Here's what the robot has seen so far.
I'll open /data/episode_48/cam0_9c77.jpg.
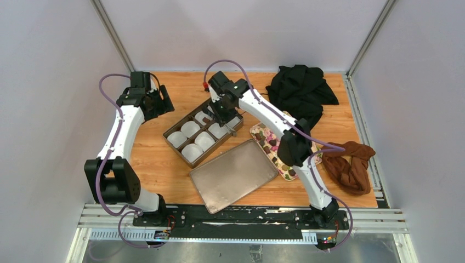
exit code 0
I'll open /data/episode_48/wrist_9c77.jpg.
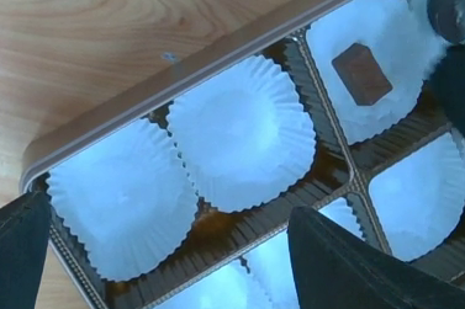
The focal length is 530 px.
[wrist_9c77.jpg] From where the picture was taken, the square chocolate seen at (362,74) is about 318 mm away.
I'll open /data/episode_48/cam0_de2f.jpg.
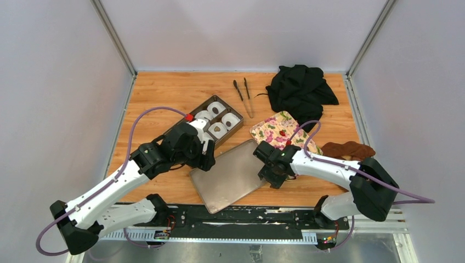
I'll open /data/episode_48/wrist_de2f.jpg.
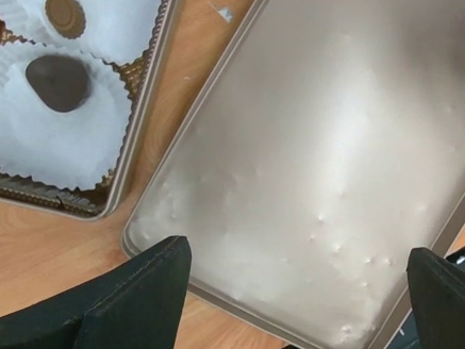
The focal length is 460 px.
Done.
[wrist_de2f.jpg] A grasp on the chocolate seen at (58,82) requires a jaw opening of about 35 mm.
